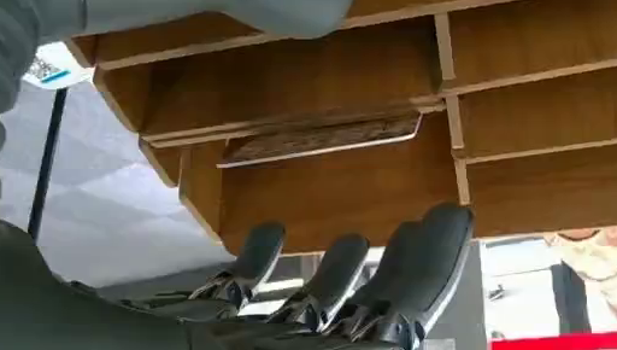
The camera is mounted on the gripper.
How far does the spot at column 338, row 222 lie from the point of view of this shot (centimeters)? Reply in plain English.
By my estimate, the spot at column 338, row 222 is 20.2 centimeters from the camera.
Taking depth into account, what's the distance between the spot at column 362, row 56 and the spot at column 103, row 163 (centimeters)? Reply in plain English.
The straight-line distance between the spot at column 362, row 56 and the spot at column 103, row 163 is 218.5 centimeters.
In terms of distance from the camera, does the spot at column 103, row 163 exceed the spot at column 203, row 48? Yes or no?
Yes.
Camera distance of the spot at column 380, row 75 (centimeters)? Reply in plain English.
The spot at column 380, row 75 is at a depth of 16.5 centimeters.
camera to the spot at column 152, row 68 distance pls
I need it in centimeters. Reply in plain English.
The camera is separated from the spot at column 152, row 68 by 19.2 centimeters.
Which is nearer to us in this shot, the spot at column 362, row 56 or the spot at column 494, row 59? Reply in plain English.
Of the two, the spot at column 362, row 56 and the spot at column 494, row 59, the one nearest the camera is the spot at column 494, row 59.
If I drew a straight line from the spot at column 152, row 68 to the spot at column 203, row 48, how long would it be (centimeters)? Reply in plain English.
The spot at column 203, row 48 lies at a distance from the spot at column 152, row 68 of about 4.5 centimeters.
